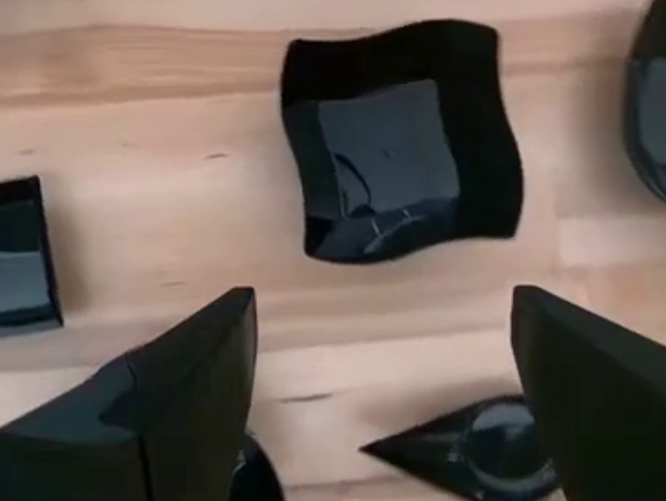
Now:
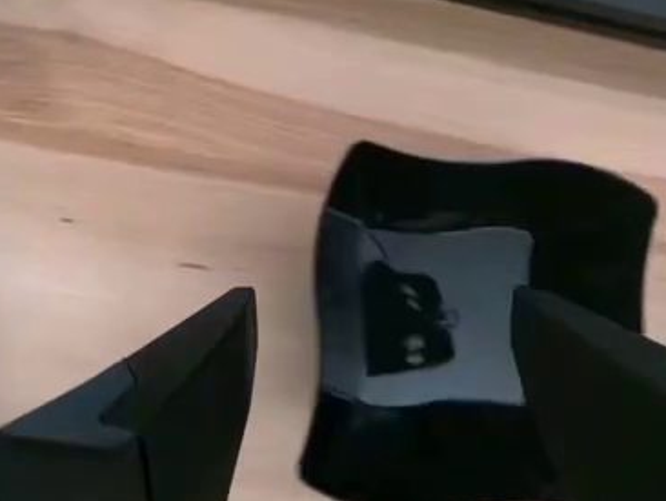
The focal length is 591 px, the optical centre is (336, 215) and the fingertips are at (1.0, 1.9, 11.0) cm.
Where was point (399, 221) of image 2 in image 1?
[336, 92]
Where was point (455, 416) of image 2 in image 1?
[403, 210]
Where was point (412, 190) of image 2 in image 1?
[336, 67]
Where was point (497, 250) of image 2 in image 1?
[415, 96]
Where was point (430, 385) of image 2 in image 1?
[387, 199]
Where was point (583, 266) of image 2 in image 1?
[469, 90]
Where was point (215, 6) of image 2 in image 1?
out of view
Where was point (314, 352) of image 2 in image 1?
[301, 196]
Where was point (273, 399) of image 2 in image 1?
[283, 230]
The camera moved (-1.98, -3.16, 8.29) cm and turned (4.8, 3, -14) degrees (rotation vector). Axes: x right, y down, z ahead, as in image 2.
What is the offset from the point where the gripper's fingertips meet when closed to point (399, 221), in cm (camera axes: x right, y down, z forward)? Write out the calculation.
In image 1: (336, 92)
Lens distortion: small
Without the rotation = (336, 92) rotated by (-4.8, -3, 14) degrees = (329, 142)
Disparity in y = 142 − 221 = -79 px
Pixels from centre = 142 − 215 = -73 px
Depth = (focal length × move down − pixels from centre × move ahead) ÷ disparity = (591 × (-3.16) − (-73) × 8.29) ÷ (-79) = (-1867.56 − (-605.17)) ÷ (-79) = -1262.39 ÷ (-79) = 16.0 cm
Right of the camera = (x − centre x) × depth ÷ focal length = (399 − 336) × 16.0 ÷ 591 = 1.7 cm
Down from the camera = (y − centre y) × depth ÷ focal length = (221 − 215) × 16.0 ÷ 591 = 0.2 cm
From the fingertips = (right, down, depth) − fingertips = (1.7, 0.2, 16.0) − (1.0, 1.9, 11.0) = (0.7, -1.7, 5.0) cm
Between the fingers? no
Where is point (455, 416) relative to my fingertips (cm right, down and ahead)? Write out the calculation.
In image 1: (403, 210)
Lens distortion: small
Without the rotation = (403, 210) rotated by (-4.8, -3, 14) degrees = (365, 272)
Disparity in y = 272 − 416 = -144 px
Pixels from centre = 272 − 215 = 57 px
Depth = (focal length × move down − pixels from centre × move ahead) ÷ disparity = (591 × (-3.16) − 57 × 8.29) ÷ (-144) = (-1867.56 − 472.53) ÷ (-144) = -2340.09 ÷ (-144) = 16.3 cm
Right of the camera = (x − centre x) × depth ÷ focal length = (455 − 336) × 16.3 ÷ 591 = 3.3 cm
Down from the camera = (y − centre y) × depth ÷ focal length = (416 − 215) × 16.3 ÷ 591 = 5.5 cm
From the fingertips = (right, down, depth) − fingertips = (3.3, 5.5, 16.3) − (1.0, 1.9, 11.0) = (2.3, 3.6, 5.3) cm
Between the fingers? no
